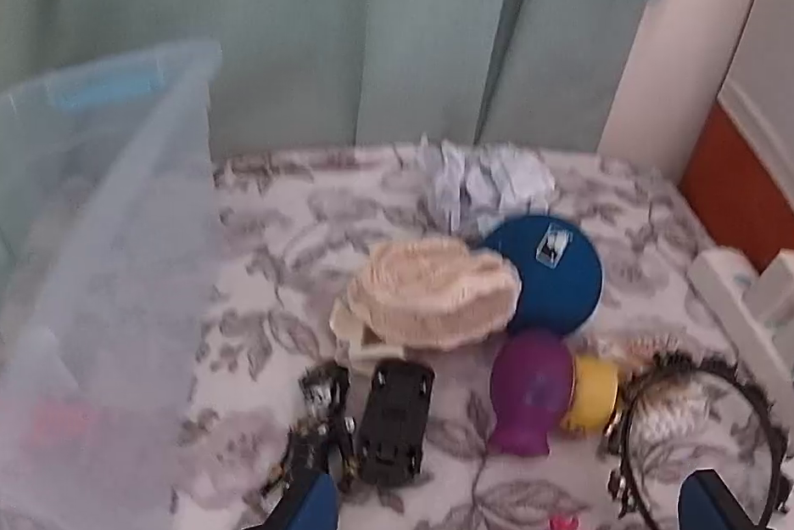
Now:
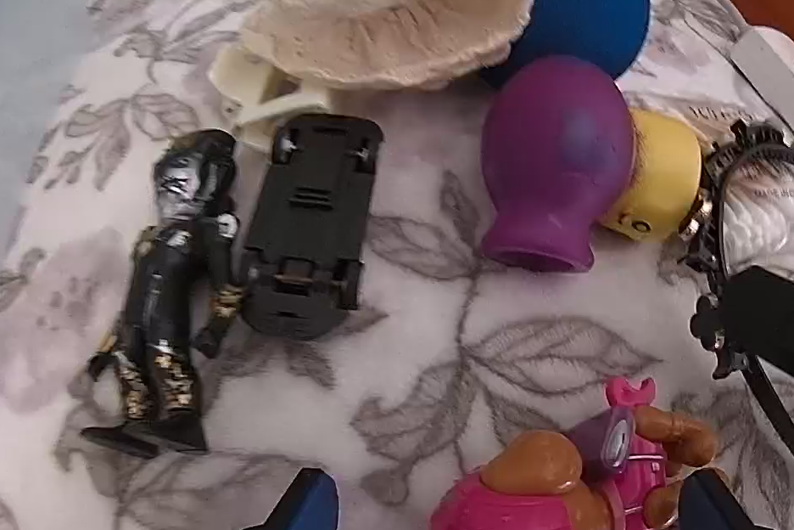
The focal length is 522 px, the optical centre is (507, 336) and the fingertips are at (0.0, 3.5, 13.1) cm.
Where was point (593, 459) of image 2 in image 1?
out of view
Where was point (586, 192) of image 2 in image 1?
[542, 415]
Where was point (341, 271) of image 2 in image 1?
[411, 452]
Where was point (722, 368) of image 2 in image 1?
[624, 512]
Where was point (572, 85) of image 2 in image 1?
[538, 350]
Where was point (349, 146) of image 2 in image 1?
[415, 382]
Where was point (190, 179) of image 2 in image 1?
[326, 395]
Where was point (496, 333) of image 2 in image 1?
[494, 489]
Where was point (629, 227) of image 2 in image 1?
[573, 430]
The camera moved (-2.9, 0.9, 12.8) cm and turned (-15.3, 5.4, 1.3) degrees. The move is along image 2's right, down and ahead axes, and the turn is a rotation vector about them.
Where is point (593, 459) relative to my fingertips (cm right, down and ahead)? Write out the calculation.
Match in image 1: out of view, so can't triangulate
Estimated depth ~ 11.9 cm
Right of the camera = (x - centre x) * depth / focal length = (593 - 507) * 11.9 / 522 = 2.0 cm
Down from the camera = (y - centre y) * depth / focal length = (459 - 336) * 11.9 / 522 = 2.8 cm
Offset = (right, down, depth) - fingertips = (2.0, 2.8, 11.9) - (0.0, 3.5, 13.1) = (2.0, -0.7, -1.2) cm
Would the fingertips close on that exact spot? maybe
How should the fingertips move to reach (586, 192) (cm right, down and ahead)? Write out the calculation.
Match in image 1: (542, 415)
Lens distortion: small
With the camera's turn undone = (542, 415) rotated by (15.3, -5.4, -1.3) degrees = (493, 274)
Disparity in x = 493 - 586 = -93 px
Pixels from centre = 493 - 507 = -14 px
Depth = (focal length * move right - pixels from centre * move ahead) / disparity = (522 * (-2.9) - (-14) * 12.8) / (-93) = (-1513.8 - (-179.2)) / (-93) = -1334.6 / (-93) = 14.4 cm
Right of the camera ~ 2.2 cm
Down from the camera ~ -4.1 cm
Offset = (right, down, depth) - fingertips = (2.2, -4.1, 14.4) - (0.0, 3.5, 13.1) = (2.2, -7.6, 1.3) cm
Would the fingertips close on that exact spot? no
